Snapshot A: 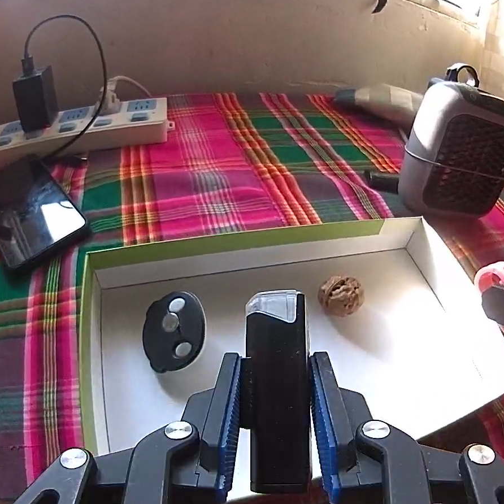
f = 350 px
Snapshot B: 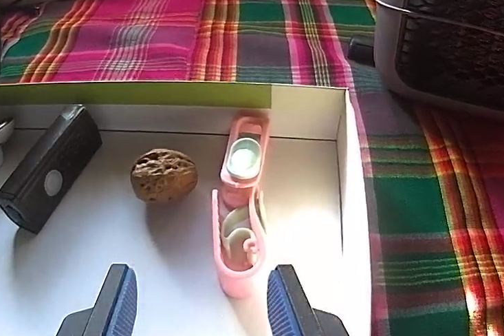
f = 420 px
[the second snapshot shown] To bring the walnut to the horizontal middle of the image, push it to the right.
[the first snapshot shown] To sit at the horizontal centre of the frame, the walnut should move left.
